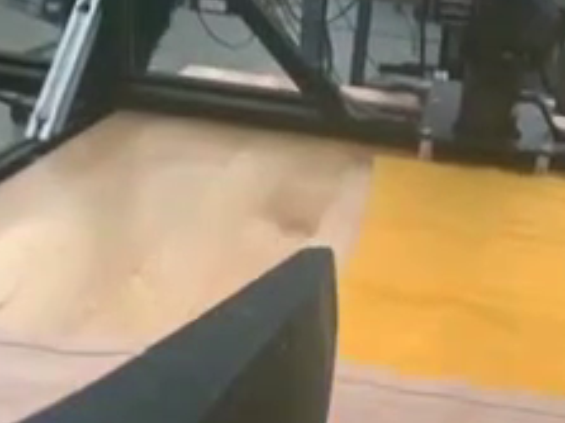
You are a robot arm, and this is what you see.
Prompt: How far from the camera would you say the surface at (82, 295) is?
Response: Roughly 49.2 cm.

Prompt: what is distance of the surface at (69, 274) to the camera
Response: Roughly 51.3 cm.

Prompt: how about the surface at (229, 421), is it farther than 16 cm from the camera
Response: No.

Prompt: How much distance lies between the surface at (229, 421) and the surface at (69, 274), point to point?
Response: Roughly 45.3 cm.

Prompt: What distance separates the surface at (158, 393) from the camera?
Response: Roughly 7.1 cm.

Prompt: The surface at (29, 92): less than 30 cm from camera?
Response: No.

